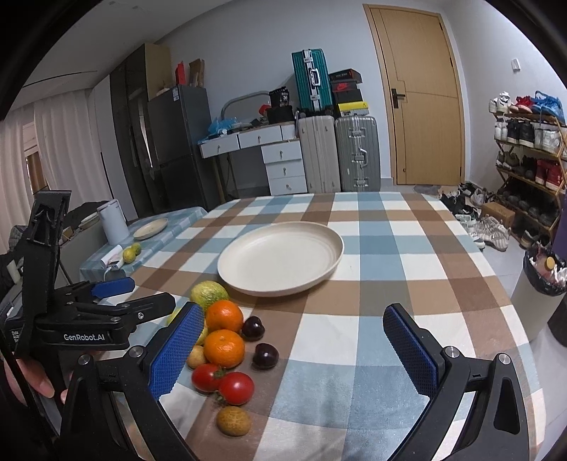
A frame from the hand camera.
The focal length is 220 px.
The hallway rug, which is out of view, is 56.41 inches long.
**Question:** i need the depth for the surface at column 118, row 241
**Answer:** 37.2in

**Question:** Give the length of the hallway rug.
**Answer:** The hallway rug is 56.41 inches long.

**Question:** Determine whether the surface at column 438, row 136 or the surface at column 190, row 245 is closer to the camera.
**Answer:** The surface at column 190, row 245

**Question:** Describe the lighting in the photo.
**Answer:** Bright and fairly even

**Question:** Is the surface at column 397, row 155 or the spot at column 112, row 225 the nearer one?
**Answer:** The spot at column 112, row 225

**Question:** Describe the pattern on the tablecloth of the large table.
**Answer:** Checks in blue, brown and white

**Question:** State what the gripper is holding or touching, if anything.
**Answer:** The gripper isn't holding anything; its jaws are open.

**Question:** What distance separates the cream plate at column 280, row 257 from the camera?
**Answer:** 15.2in

